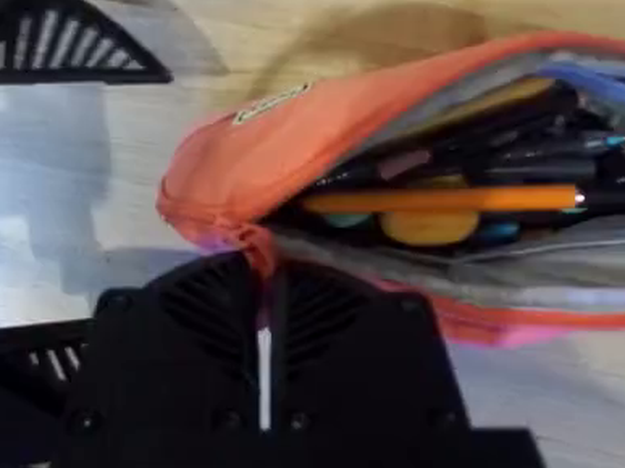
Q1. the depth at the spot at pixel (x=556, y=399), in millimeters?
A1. 319 millimeters

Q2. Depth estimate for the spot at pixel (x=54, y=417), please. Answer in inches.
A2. 7.8 inches

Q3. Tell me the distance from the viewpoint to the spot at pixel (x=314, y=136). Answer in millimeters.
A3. 201 millimeters

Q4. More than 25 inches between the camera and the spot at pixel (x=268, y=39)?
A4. nope

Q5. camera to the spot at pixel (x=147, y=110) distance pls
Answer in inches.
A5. 11.8 inches

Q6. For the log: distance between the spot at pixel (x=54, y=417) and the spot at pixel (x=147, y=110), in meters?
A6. 0.163 meters

